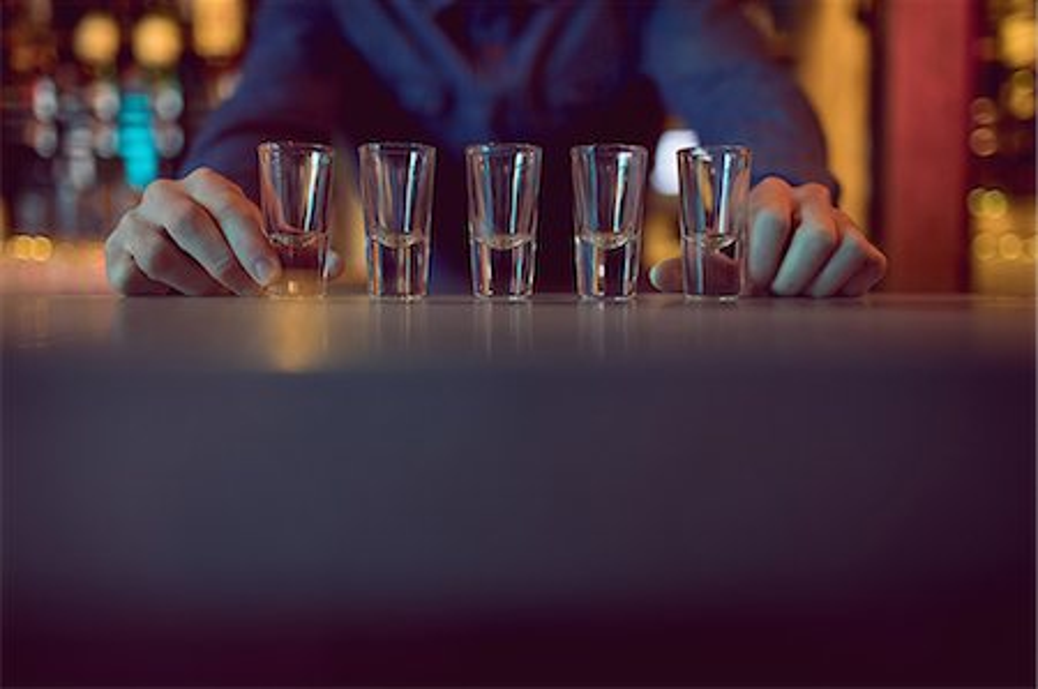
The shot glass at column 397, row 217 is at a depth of 1.20 m.
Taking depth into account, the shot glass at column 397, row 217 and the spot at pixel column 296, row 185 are 0.07 m apart.
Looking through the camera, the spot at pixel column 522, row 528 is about 0.71 m away.
